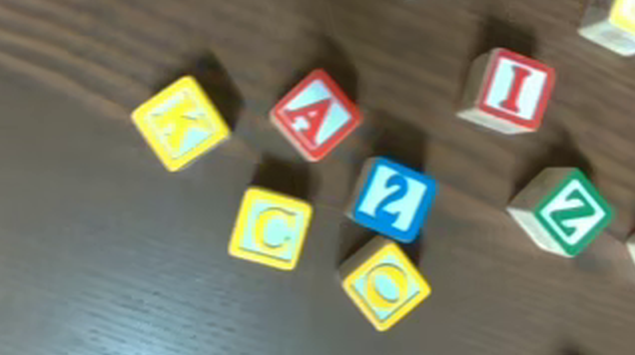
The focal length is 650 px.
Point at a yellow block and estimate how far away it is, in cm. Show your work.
Pixel: (178, 122)
Opposite edges: (160, 93), (201, 155)
Apparent span = sqrt((201 - 160)^2 + (155 - 93)^2) = 74 px
True span: about 3.1 cm
Distance = focal length * true span / apparent span = 650 * 3.1 / 74 = 27.2 cm
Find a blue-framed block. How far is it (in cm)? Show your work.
Pixel: (396, 190)
Opposite edges: (357, 186), (428, 214)
Apparent span = sqrt((428 - 357)^2 + (214 - 186)^2) = 76 px
True span: about 3.4 cm
Distance = focal length * true span / apparent span = 650 * 3.4 / 76 = 29.1 cm
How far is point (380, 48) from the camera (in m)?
0.309
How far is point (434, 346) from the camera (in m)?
0.321
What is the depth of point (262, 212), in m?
0.278
